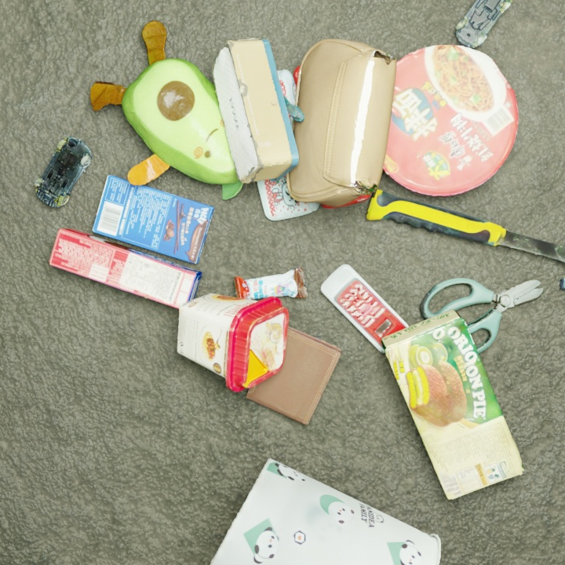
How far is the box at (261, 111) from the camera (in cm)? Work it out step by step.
Endpoints: (237, 40), (271, 178)
Real size ~ 18.1 cm
Size in pixels = sqrt((271 - 237)**2 + (178 - 40)**2) = 142 px
Focal length ~ 720 px
Distance = focal length * real size / size in pixels = 720 * 18.1 / 142 = 91.8 cm
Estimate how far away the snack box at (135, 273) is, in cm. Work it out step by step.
Endpoints: (53, 244), (195, 292)
Real size ~ 21.3 cm
Size in pixels = sqrt((195 - 53)**2 + (292 - 244)**2) = 150 px
Distance = focal length * real size / size in pixels = 720 * 21.3 / 150 = 102.2 cm
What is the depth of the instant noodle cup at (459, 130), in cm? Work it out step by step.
Endpoints: (451, 44), (451, 196)
Real size ~ 20.2 cm
Size in pixels = 196 - 44 = 152 px
Distance = focal length * real size / size in pixels = 720 * 20.2 / 152 = 95.7 cm
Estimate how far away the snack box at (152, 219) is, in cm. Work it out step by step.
Endpoints: (100, 203), (206, 236)
Real size ~ 15.8 cm
Size in pixels = sqrt((206 - 100)**2 + (236 - 203)**2) = 111 px
Distance = focal length * real size / size in pixels = 720 * 15.8 / 111 = 102.5 cm
